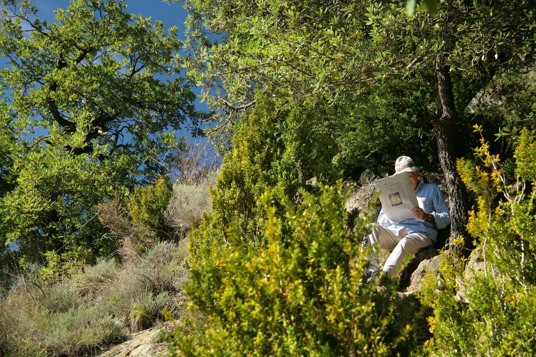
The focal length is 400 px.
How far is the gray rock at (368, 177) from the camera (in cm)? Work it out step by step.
Edges: (360, 182), (375, 171)
True size ≈ 30.7 cm
Size in pixels = √((375 - 360)² + (182 - 171)²) = 19 px
Depth = focal length · true size / size in pixels = 400 · 30.7 / 19 = 646.3 cm
